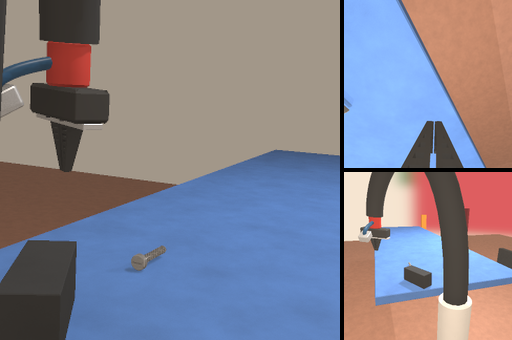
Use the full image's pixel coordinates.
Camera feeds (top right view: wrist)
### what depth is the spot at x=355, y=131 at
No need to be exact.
21 cm

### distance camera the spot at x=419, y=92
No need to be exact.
16 cm

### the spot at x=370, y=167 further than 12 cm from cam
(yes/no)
yes

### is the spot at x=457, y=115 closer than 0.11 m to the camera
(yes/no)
no

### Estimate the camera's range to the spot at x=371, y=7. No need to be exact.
11 cm

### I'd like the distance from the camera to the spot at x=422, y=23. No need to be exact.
77 cm

